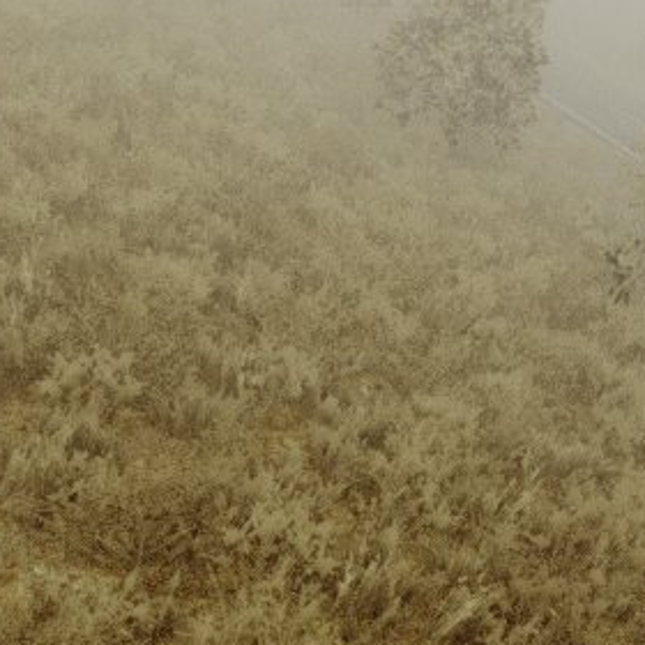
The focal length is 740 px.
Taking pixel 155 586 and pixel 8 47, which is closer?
pixel 155 586

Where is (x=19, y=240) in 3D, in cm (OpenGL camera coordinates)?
(-206, 56, -567)

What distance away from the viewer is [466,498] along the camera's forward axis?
4.59 meters

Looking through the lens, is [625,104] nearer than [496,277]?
No

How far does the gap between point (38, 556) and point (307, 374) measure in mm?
1829

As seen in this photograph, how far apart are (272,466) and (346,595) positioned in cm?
101

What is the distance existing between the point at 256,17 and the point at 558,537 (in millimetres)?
11002

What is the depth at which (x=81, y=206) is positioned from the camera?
656 centimetres

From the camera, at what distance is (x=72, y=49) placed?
882 centimetres

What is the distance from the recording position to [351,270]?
19.7 ft

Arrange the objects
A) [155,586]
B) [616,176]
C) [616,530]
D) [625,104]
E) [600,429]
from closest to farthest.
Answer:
[155,586] → [616,530] → [600,429] → [616,176] → [625,104]

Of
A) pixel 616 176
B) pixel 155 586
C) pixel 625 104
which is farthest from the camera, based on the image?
pixel 625 104

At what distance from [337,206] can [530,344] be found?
2222mm

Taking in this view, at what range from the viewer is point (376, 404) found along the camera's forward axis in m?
4.77

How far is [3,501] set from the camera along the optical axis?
385cm

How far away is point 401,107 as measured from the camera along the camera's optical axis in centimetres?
1183

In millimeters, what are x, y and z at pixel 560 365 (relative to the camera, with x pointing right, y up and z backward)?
(2128, -381, -6236)

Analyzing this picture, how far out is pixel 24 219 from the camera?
221 inches

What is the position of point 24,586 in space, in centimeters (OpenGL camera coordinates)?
(-132, -121, -362)

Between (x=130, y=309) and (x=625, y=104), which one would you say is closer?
(x=130, y=309)

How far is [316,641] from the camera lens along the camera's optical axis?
3.70m

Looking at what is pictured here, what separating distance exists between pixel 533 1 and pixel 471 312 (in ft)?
31.4

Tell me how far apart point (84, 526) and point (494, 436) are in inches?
110
